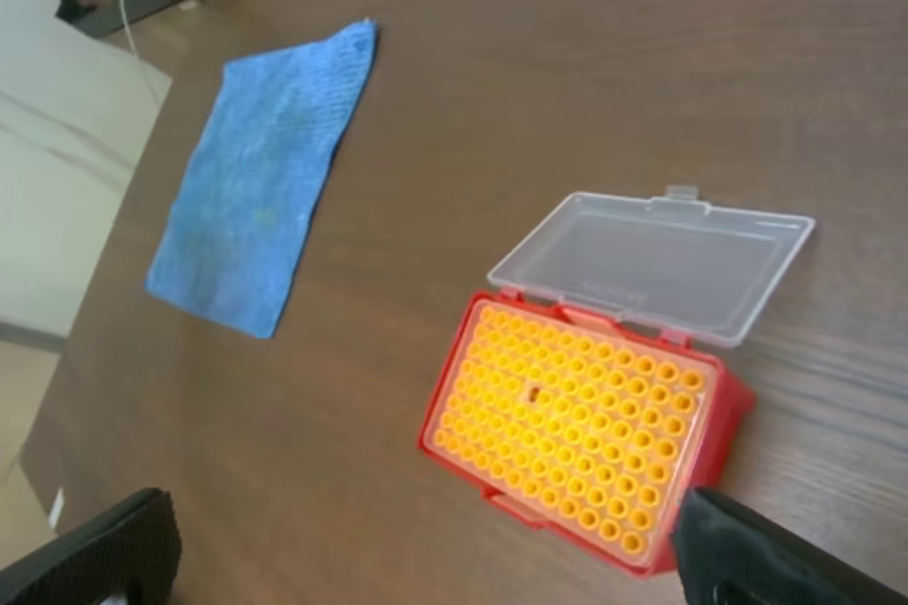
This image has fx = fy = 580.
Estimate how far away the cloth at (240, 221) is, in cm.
60.0
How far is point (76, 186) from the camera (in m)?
1.50
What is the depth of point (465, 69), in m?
0.43
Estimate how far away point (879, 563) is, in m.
0.21
